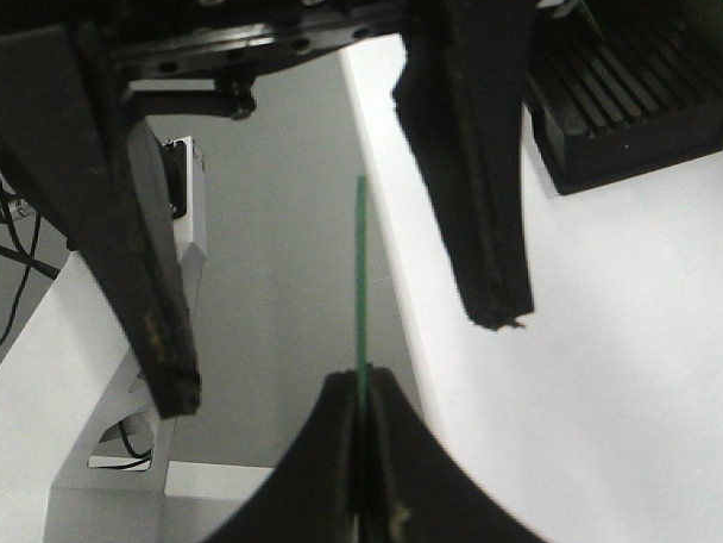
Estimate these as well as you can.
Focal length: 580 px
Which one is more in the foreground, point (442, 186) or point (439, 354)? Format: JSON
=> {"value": "point (442, 186)"}
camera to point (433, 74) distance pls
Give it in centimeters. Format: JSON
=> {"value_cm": 12.5}
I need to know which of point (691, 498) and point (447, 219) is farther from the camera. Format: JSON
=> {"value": "point (691, 498)"}
